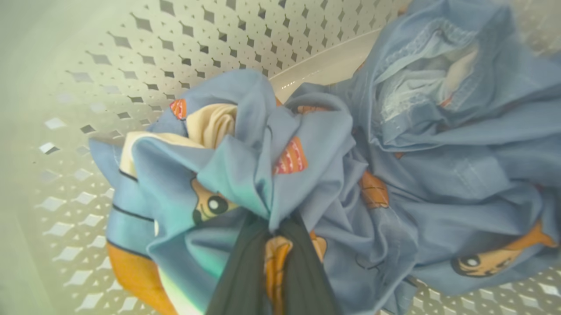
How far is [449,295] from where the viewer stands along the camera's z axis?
14.2cm

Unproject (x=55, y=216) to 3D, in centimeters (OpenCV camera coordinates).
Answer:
(-11.0, 3.2, 10.3)

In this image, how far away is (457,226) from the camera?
4.66 inches

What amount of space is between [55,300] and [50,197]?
5.0 cm

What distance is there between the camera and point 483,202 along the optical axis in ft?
0.382

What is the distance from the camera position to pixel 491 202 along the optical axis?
11.6 cm

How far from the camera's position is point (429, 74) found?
116 millimetres

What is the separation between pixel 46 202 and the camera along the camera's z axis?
0.098 metres

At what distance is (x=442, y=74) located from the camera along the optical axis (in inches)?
4.49

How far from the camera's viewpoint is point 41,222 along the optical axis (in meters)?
0.097

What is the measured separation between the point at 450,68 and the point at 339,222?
3.95 inches

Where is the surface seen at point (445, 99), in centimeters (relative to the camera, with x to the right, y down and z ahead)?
(9.0, -2.9, 11.3)

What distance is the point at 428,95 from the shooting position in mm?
117

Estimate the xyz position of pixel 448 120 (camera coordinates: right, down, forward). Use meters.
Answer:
(0.093, -0.018, 0.116)
